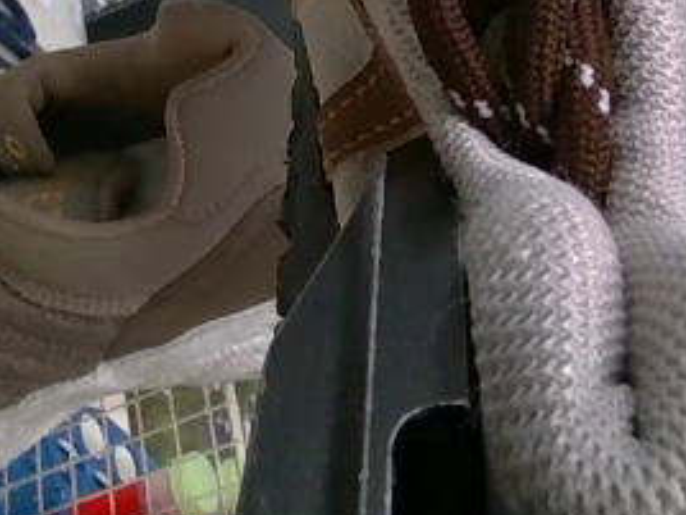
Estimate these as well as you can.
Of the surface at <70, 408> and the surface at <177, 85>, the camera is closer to the surface at <177, 85>.
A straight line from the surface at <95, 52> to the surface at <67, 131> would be 2.4 centimeters long.
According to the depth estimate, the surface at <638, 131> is 6.5 centimeters from the camera.
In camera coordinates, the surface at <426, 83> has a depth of 7.2 centimeters.
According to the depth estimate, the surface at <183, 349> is 28.3 centimeters from the camera.
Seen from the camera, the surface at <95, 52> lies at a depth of 27.4 centimeters.
